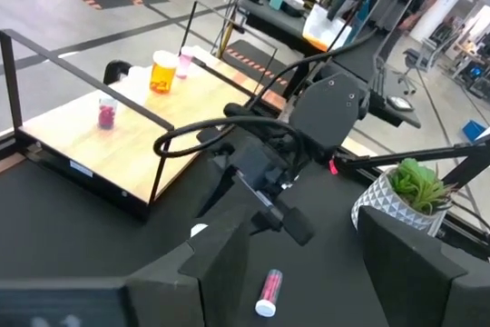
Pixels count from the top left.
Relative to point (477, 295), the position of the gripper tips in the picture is higher.
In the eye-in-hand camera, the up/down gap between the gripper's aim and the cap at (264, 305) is 9.9 inches down.
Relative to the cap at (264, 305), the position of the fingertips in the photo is higher.
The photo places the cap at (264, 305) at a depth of 15.3 inches.
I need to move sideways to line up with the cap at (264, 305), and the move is 1.2 inches left.
